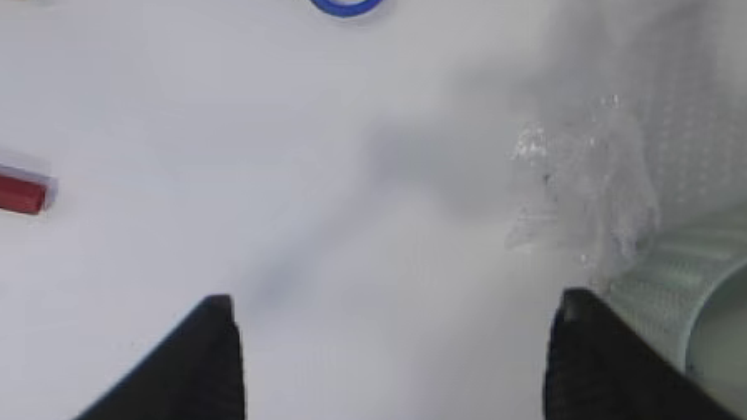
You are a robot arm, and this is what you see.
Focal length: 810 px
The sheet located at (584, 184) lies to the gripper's right.
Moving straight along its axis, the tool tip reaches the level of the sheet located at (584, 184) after 20 cm.
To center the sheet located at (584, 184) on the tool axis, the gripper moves 8 cm right and 8 cm down.
